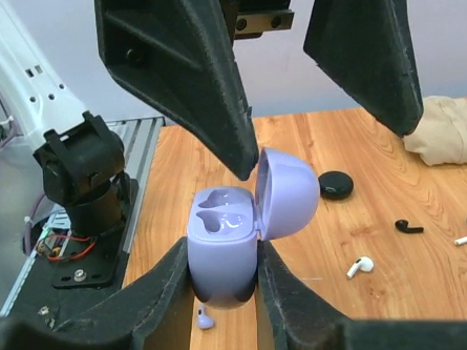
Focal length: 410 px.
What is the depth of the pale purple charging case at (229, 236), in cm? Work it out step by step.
Actual size: about 4.6 cm
Endpoints: (192, 284), (293, 157)
Size in pixels = sqrt((293 - 192)^2 + (284 - 157)^2) = 162 px
Depth = focal length * actual size / size in pixels = 410 * 4.6 / 162 = 11.6 cm
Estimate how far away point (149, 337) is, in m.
0.069
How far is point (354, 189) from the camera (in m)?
0.559
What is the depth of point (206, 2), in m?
0.121
